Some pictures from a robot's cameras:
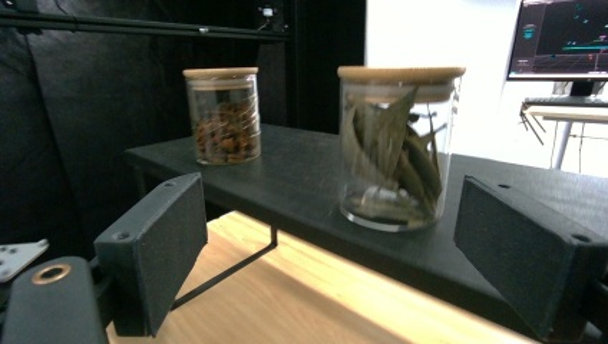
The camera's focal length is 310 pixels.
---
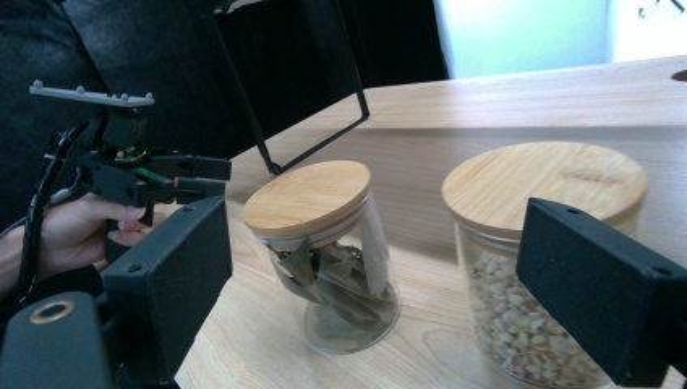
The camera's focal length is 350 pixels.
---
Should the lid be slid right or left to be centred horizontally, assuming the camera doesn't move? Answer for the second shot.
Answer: left
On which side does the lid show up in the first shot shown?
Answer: left
